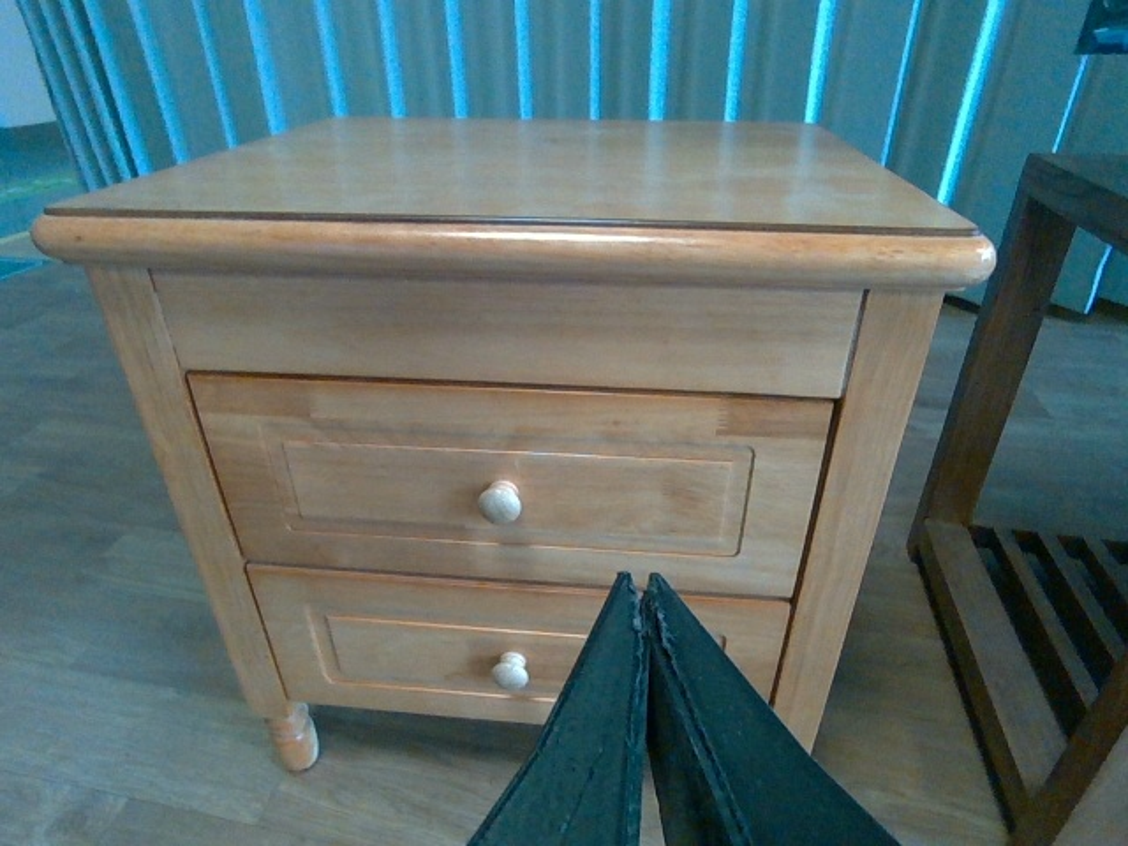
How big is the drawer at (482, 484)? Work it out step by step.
Real size ~ 36.7 cm
Opposite edges: (217, 473), (814, 498)
Size in pixels = sqrt((814 - 217)**2 + (498 - 473)**2) = 598 px
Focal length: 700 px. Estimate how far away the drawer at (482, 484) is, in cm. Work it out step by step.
Distance = focal length * real size / size in pixels = 700 * 36.7 / 598 = 43.0 cm
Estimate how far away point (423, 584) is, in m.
0.473
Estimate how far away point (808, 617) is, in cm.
45.5
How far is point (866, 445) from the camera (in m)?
0.383
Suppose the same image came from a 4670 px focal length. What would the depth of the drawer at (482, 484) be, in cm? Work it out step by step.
Distance = focal length * real size / size in pixels = 4670 * 36.7 / 598 = 286.6 cm
